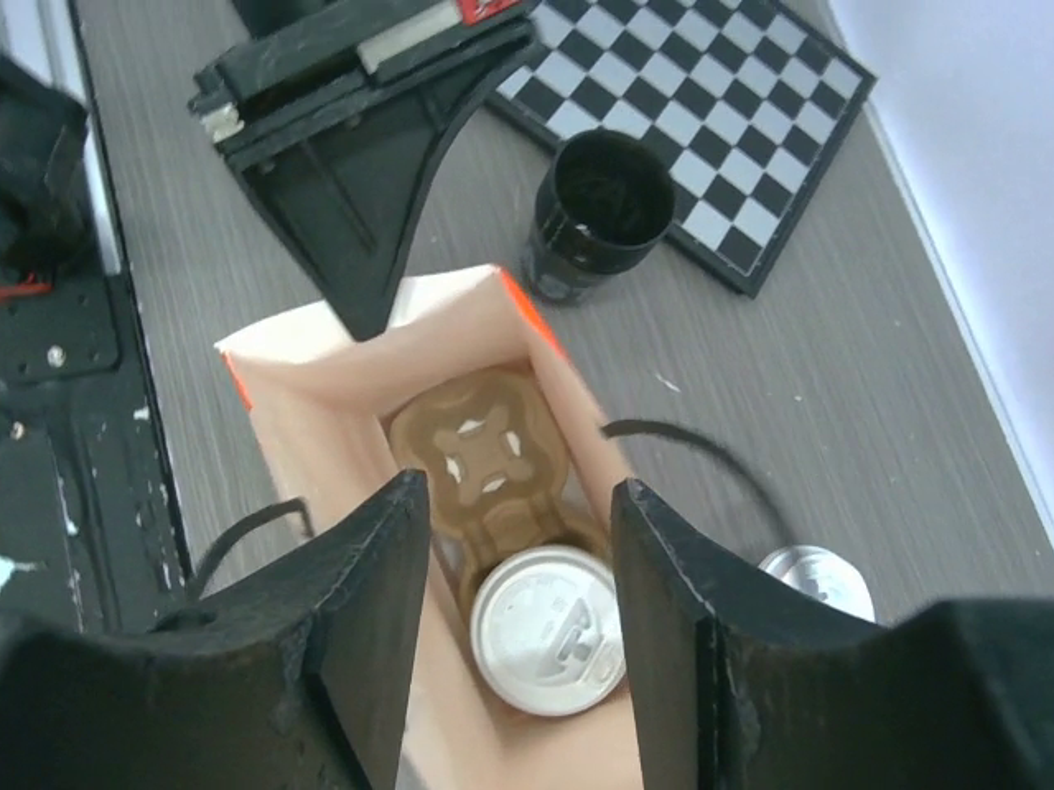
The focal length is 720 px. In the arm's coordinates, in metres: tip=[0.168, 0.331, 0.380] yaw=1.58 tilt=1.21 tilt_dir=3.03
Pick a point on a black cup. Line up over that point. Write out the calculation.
Black cup: pixel (606, 168)
Spot straight below the gripper: (374, 591)
Error right in the image ≈ 0.134 m
Error up in the image ≈ 0.284 m
Image right, in the arm's axes = (cos(yaw), sin(yaw)) = (cos(1.58), sin(1.58)) = (-0.009, 1.000)
Image up, in the arm's axes = (-sin(yaw), cos(yaw)) = (-1.000, -0.009)
Move = error right × image right + error up × image up = 0.134 × (-0.009, 1.000) + 0.284 × (-1.000, -0.009) = (-0.285, 0.131) m
New position = tip + move = (0.168, 0.331) + (-0.285, 0.131) = (-0.117, 0.462) m
Distance to move = √((-0.285)² + 0.131²) = 0.314 m
Lined up before moving (within 0.02 m)? 0.314 ≥ 0.02, so no
